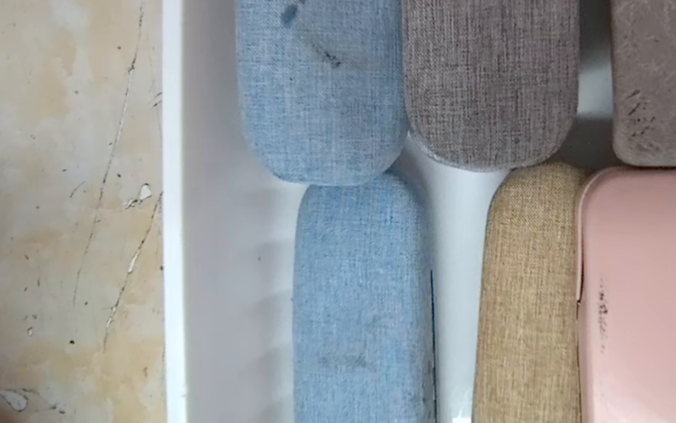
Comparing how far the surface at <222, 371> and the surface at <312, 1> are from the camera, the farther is the surface at <222, 371>.
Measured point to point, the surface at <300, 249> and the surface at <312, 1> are 10.0cm apart.
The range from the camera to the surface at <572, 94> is 18.3cm.
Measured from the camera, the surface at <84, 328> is 32.9cm away.
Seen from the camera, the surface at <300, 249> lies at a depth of 26.1cm.
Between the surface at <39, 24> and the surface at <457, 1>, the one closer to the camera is the surface at <457, 1>.
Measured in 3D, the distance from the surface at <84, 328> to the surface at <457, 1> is 24.5cm.
